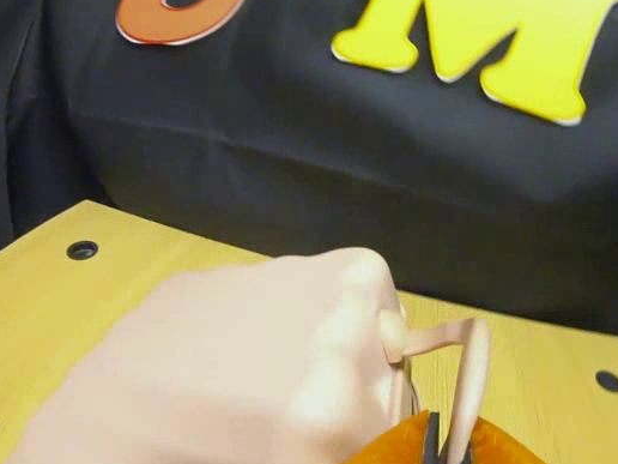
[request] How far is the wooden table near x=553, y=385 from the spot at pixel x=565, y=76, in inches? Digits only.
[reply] 19.0
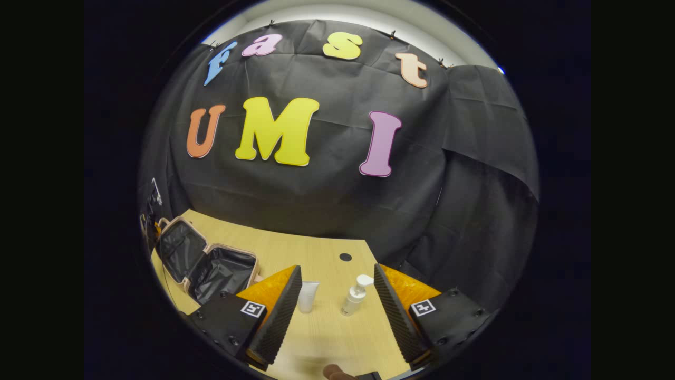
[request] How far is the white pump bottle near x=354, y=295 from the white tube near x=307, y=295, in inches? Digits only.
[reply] 4.3
